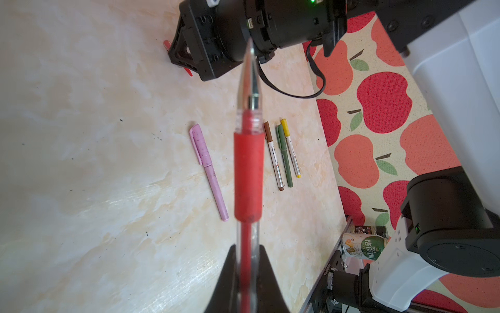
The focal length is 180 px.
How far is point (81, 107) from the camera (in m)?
0.170
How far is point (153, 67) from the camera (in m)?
0.230
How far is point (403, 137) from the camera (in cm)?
55.5
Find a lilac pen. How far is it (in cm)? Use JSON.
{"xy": [195, 132], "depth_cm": 24.6}
